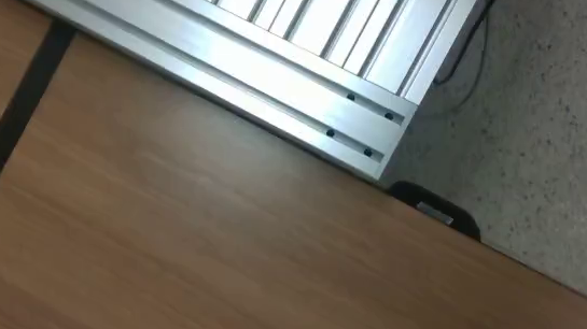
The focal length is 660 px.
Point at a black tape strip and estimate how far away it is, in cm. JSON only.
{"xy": [46, 60], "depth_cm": 56.0}
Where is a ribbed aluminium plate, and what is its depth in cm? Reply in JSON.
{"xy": [313, 9], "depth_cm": 49.1}
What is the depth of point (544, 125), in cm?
122.4
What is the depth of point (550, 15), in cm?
123.8
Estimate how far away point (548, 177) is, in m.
1.214
